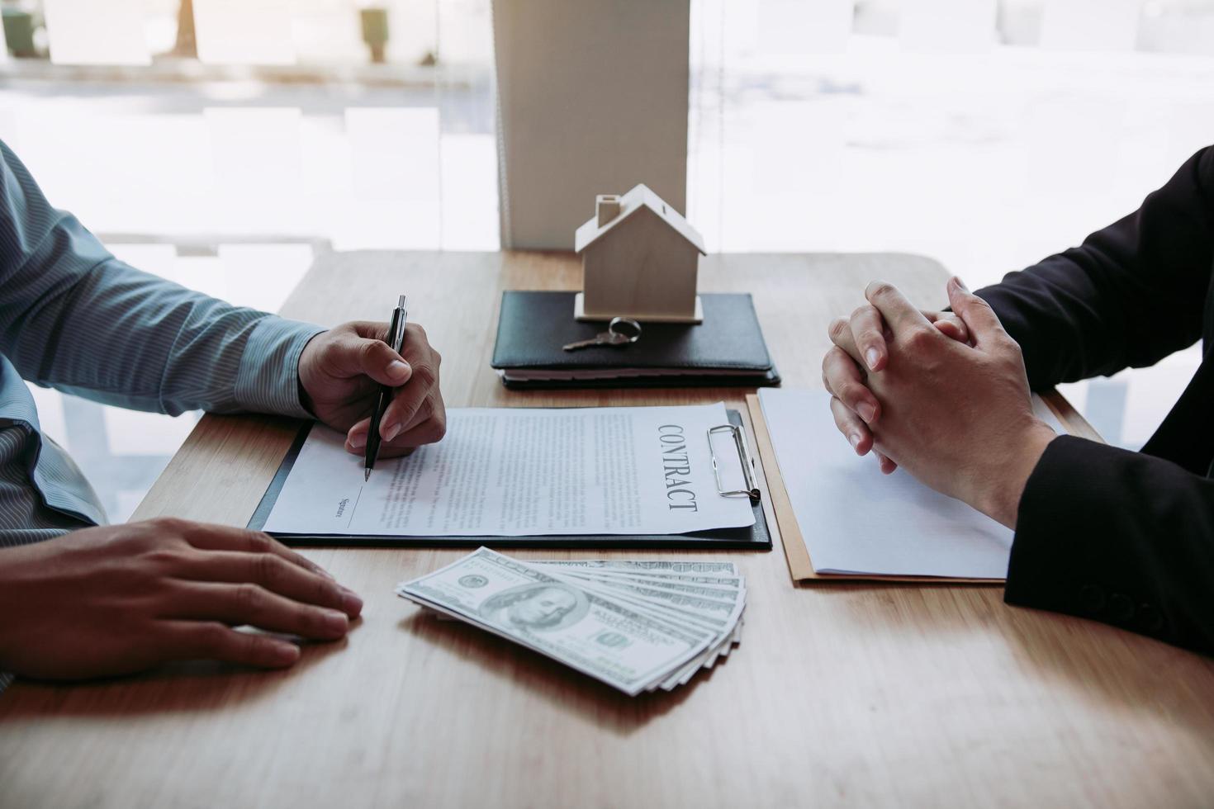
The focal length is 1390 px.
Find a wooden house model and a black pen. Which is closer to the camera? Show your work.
Wooden house model: pixel (638, 261), depth ≈ 108.7 cm
Black pen: pixel (385, 390), depth ≈ 89.0 cm
Comparison: 89.0 < 108.7
Closer to the camera: black pen
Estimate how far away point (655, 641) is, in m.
0.716
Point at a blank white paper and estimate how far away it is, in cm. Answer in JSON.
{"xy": [875, 503], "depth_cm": 84.3}
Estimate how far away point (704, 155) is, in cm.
139.0
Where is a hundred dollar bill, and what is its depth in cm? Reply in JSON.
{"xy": [561, 619], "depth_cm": 73.2}
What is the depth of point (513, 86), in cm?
129.7
